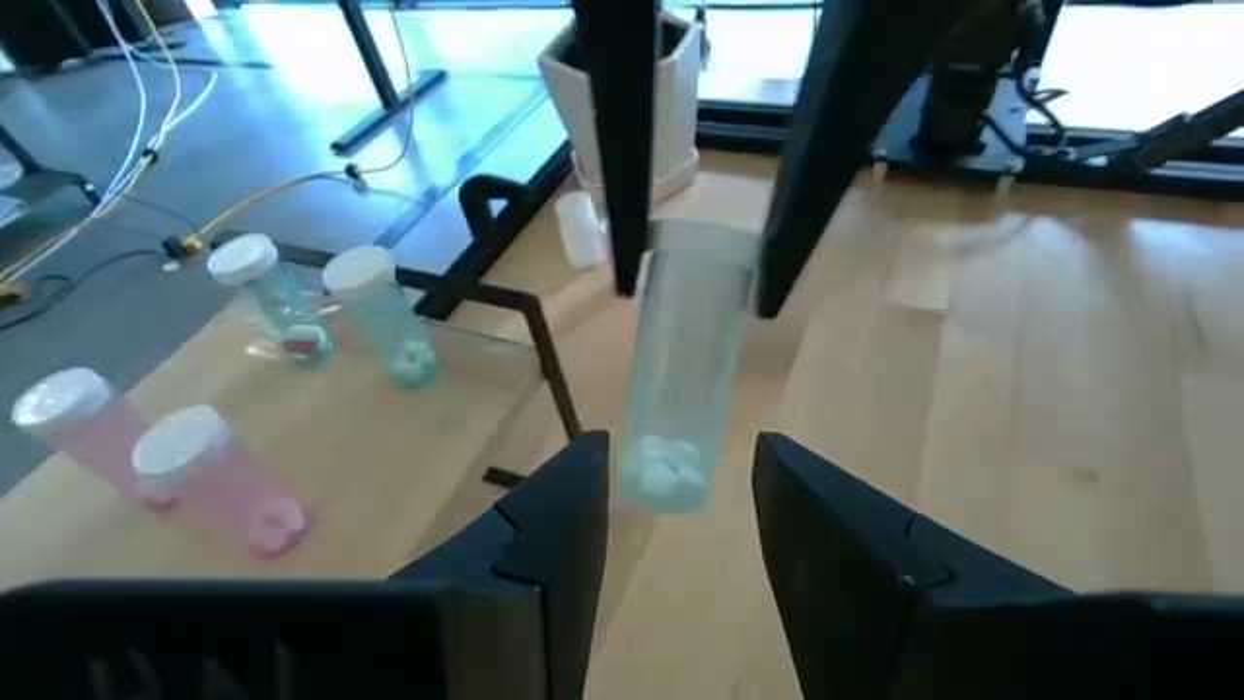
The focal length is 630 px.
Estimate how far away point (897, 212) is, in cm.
56.2
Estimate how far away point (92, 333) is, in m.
2.062
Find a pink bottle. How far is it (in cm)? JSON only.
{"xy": [191, 457], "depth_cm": 19.6}
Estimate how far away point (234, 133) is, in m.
2.979
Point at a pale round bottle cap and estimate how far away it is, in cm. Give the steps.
Pixel: (243, 259)
Edges: (214, 276), (271, 243)
Size in the image = √((271 - 214)² + (276 - 243)²) = 66 px
True size ≈ 2.7 cm
Distance from the camera = focal length × true size / size in the image = 630 × 2.7 / 66 = 25.8 cm
